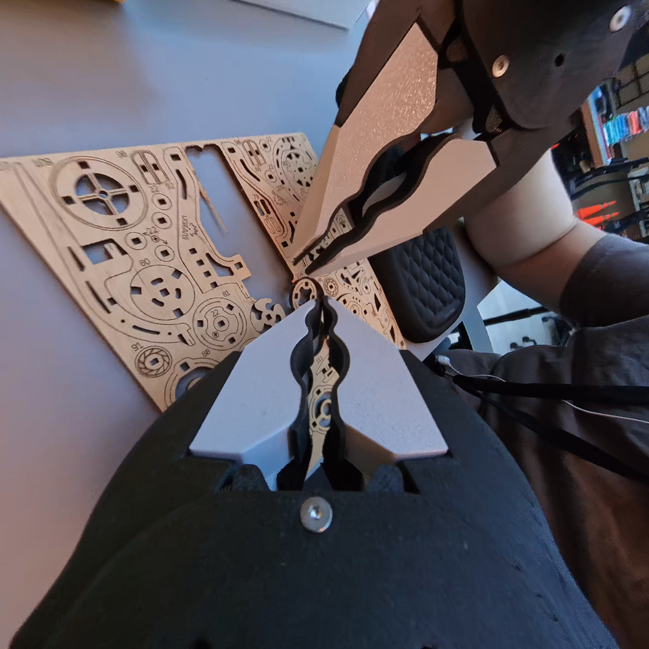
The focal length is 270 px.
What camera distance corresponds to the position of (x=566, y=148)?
169.6cm

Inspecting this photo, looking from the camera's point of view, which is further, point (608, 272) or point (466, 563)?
point (608, 272)

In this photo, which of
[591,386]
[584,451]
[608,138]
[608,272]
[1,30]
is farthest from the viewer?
[608,138]

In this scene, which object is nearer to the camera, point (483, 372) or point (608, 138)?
point (483, 372)

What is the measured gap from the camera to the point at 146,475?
6.0cm

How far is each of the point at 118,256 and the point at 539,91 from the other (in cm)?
18.2

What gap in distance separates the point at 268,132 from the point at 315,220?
9.0 centimetres

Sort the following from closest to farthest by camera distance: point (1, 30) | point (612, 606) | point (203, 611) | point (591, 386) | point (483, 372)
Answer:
point (203, 611), point (1, 30), point (612, 606), point (591, 386), point (483, 372)

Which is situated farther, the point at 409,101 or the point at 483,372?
the point at 483,372

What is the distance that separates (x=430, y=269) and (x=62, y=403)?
0.250 m

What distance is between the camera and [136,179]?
0.120 meters

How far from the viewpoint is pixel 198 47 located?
0.151m

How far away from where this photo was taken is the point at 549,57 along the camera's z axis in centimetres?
10.3

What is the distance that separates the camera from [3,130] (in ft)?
0.321

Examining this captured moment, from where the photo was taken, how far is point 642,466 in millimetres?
207

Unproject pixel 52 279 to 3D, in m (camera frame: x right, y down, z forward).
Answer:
(-0.100, -0.017, 0.100)

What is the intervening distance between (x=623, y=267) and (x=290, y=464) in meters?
0.380

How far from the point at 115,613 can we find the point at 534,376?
374 millimetres

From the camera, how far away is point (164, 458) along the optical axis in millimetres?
63

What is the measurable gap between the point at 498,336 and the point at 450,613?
8.751 ft

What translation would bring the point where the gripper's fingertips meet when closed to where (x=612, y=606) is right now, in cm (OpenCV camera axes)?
(18.8, 19.8, 2.5)

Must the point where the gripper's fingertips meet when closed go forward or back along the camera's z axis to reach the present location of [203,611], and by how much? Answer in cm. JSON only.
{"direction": "back", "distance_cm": 11.3}

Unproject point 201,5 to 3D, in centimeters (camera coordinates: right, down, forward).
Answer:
(-7.0, -18.2, 15.6)

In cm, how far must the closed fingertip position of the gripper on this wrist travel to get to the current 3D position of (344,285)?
4.2

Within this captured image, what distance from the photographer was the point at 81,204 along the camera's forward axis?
0.351ft

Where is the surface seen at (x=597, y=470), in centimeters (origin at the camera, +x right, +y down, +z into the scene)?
(22.1, 11.8, 22.1)

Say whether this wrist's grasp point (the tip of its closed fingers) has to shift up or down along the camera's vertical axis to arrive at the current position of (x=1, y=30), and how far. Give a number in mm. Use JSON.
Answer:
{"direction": "up", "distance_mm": 95}
